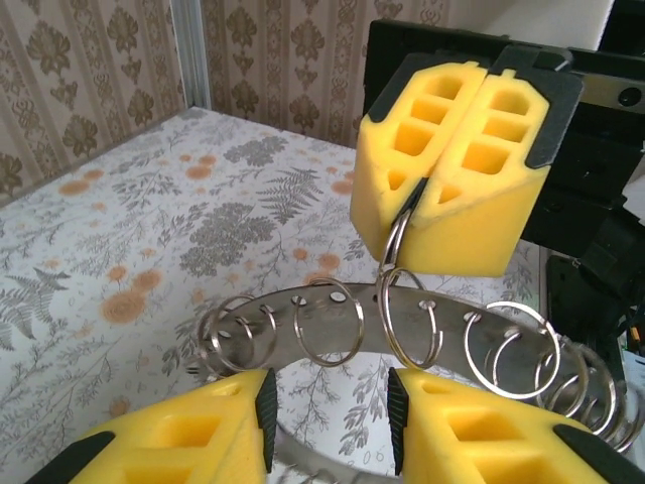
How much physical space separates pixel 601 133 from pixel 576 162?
0.012m

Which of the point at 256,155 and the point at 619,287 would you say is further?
the point at 256,155

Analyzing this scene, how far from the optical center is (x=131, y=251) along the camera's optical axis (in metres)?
0.492

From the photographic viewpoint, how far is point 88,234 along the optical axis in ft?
1.672

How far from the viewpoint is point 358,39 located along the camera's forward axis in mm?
679

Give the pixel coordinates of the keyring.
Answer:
[436,341]

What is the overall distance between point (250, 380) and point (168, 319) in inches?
14.69

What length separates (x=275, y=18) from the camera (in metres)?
0.717

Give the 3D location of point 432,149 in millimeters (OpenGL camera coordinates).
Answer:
(28, 24, -102)

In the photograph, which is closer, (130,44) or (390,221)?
(390,221)

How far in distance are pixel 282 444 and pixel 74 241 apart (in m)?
0.371

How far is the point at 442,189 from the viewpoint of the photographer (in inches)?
3.73

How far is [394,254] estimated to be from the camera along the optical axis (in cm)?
9.4

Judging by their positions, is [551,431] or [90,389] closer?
[551,431]

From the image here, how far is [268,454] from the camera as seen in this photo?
0.274 feet

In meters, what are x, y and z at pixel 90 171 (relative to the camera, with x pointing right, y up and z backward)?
(-0.374, 0.112, -0.618)

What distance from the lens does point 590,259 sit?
15.51 inches

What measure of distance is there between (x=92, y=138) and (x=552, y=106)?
0.757 metres
